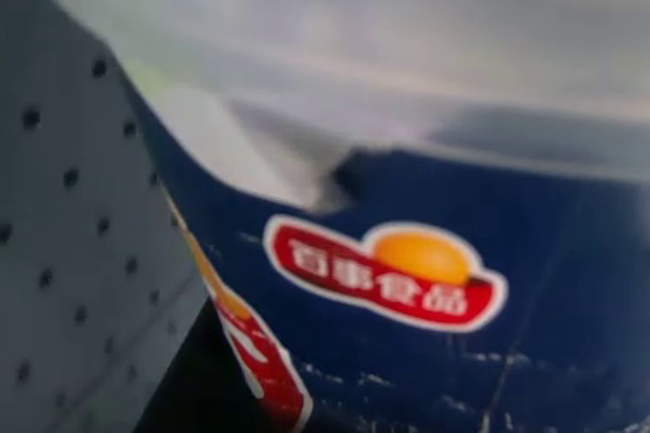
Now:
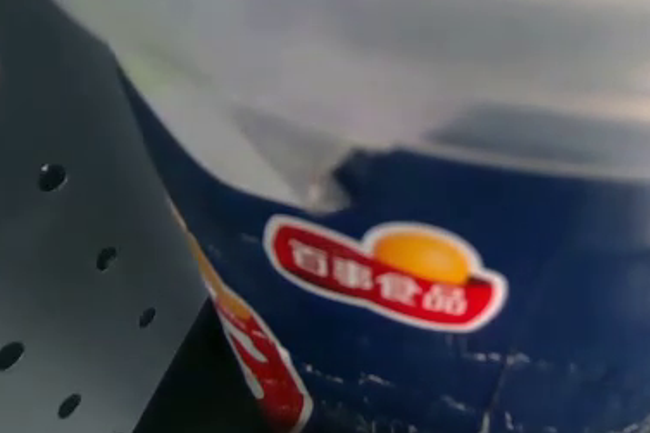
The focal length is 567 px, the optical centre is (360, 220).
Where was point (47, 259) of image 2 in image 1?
[91, 125]
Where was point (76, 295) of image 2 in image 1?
[107, 154]
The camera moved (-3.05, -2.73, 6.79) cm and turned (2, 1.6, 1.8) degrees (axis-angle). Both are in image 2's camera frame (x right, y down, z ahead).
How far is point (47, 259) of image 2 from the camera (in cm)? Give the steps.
Match in image 1: (91, 125)
Lens distortion: small
With the camera's turn undone = (91, 125) rotated by (-2, -1.6, -1.8) degrees = (70, 153)
Shift in y = 153 − 259 = -106 px
Pixels from centre = 153 − 220 = -67 px
Depth = (focal length × move down − pixels from centre × move ahead) / shift = (567 × (-2.73) − (-67) × 6.79) / (-106) = (-1547.91 − (-454.93)) / (-106) = -1092.98 / (-106) = 10.3 cm
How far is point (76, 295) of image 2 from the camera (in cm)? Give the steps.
Match in image 1: (107, 154)
Lens distortion: small
With the camera's turn undone = (107, 154) rotated by (-2, -1.6, -1.8) degrees = (87, 182)
Shift in y = 182 − 295 = -113 px
Pixels from centre = 182 − 220 = -38 px
Depth = (focal length × move down − pixels from centre × move ahead) / shift = (567 × (-2.73) − (-38) × 6.79) / (-113) = (-1547.91 − (-258.02)) / (-113) = -1289.89 / (-113) = 11.4 cm
